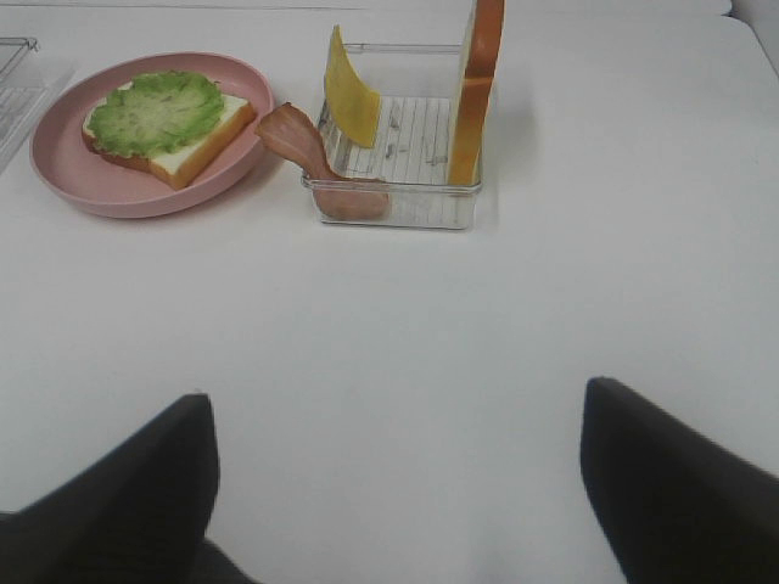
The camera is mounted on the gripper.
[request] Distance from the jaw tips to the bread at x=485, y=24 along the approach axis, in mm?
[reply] It's 329 mm.
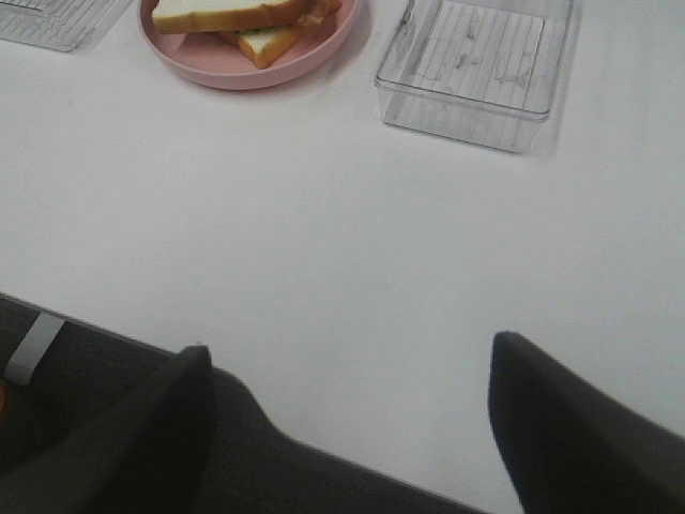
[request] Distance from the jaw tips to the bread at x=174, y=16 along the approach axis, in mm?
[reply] It's 393 mm.
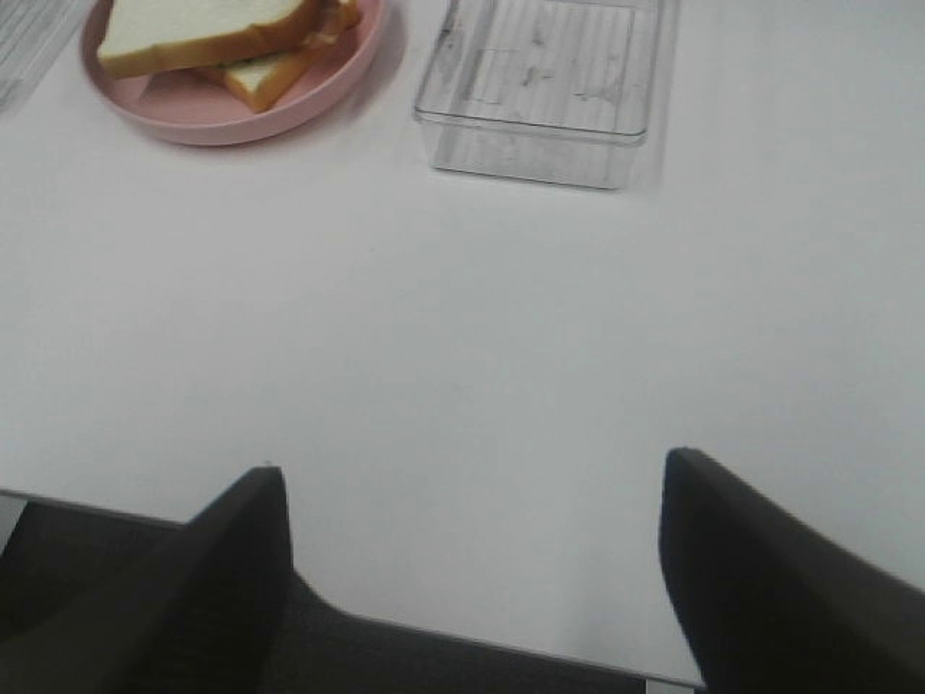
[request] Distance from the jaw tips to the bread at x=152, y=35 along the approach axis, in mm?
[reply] It's 381 mm.
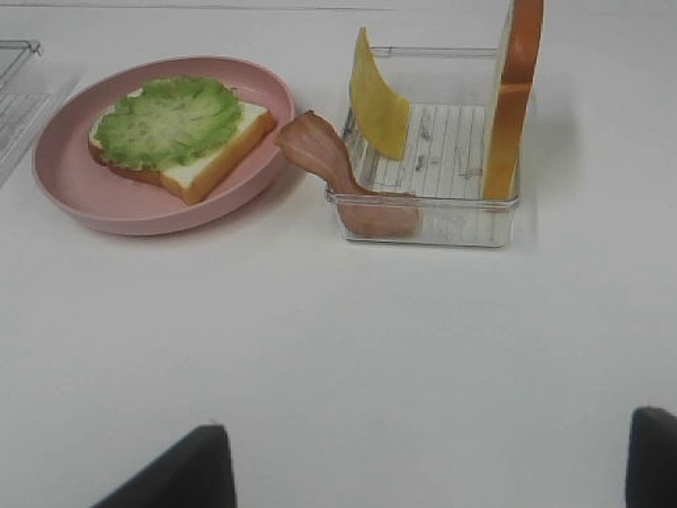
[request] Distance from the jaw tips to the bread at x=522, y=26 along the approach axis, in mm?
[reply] It's 329 mm.
